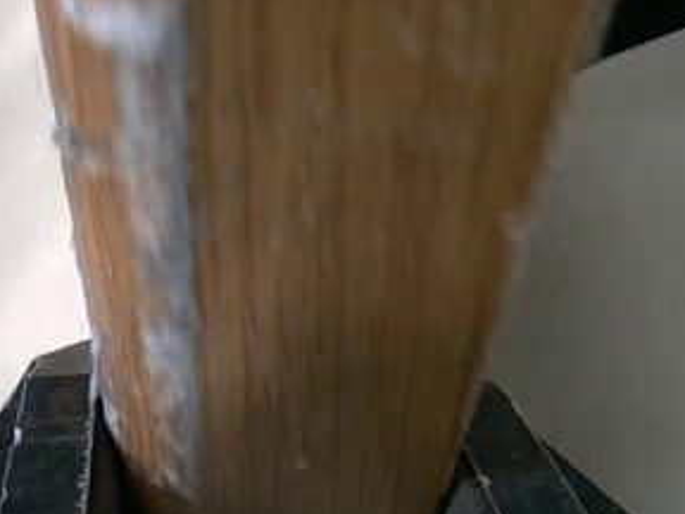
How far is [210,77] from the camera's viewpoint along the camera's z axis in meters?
0.065

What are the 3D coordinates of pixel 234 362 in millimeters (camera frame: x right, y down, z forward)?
(-7, 7, 63)

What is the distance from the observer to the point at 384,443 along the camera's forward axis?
0.070 metres

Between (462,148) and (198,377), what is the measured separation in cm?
2.5

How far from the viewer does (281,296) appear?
6.4 centimetres

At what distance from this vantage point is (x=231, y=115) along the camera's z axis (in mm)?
66

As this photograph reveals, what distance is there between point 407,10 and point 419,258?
0.63 inches

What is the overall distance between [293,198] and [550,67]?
0.019 metres

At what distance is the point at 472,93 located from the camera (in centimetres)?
6.8

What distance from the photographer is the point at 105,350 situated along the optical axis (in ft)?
0.222

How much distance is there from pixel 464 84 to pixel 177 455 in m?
0.033

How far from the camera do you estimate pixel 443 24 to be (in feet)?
0.213

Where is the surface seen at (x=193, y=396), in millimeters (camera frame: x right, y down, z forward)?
(-10, 10, 65)

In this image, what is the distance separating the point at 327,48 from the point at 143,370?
2.5cm

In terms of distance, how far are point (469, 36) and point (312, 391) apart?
0.026 meters

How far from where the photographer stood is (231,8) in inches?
2.44

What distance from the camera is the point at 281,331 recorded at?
63 millimetres

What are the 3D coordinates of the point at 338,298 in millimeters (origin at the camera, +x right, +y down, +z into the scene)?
(0, 3, 64)
